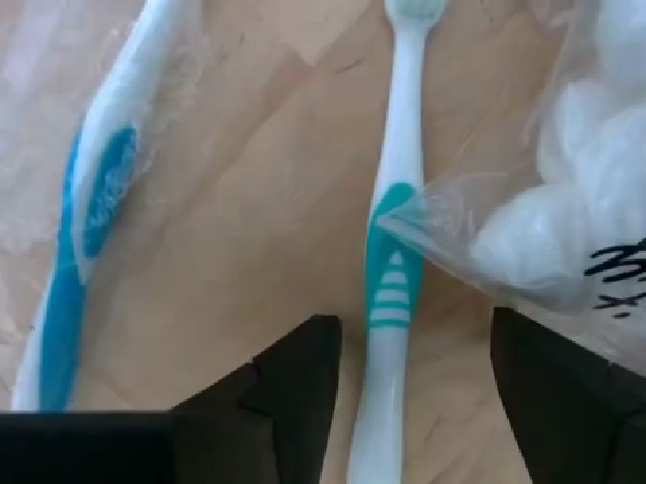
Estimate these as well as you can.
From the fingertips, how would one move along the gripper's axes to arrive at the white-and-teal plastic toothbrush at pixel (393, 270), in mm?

5 mm left / 15 mm up / 3 mm back.

